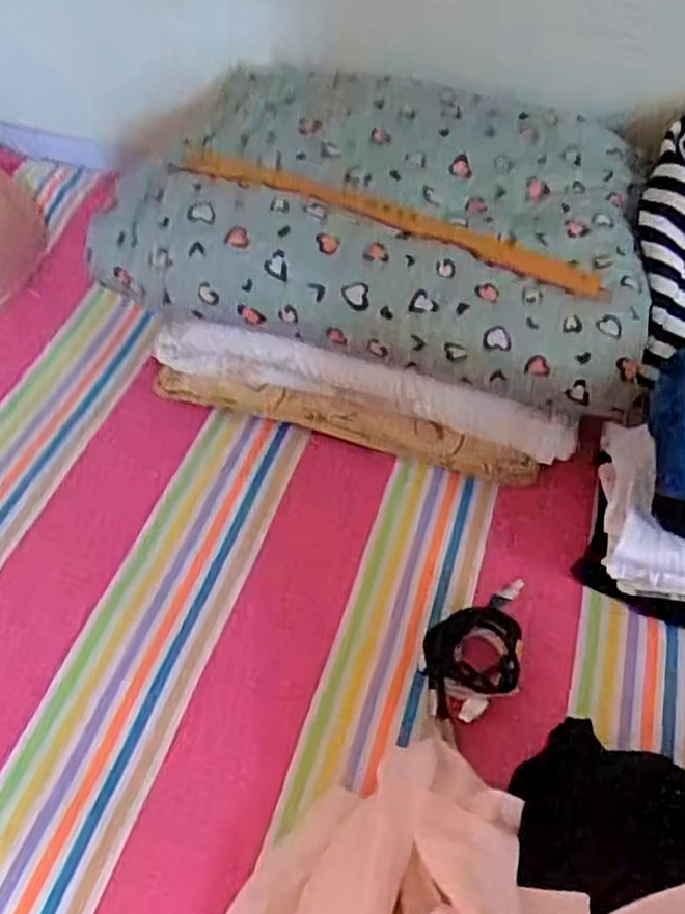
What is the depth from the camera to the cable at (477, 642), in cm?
71.0
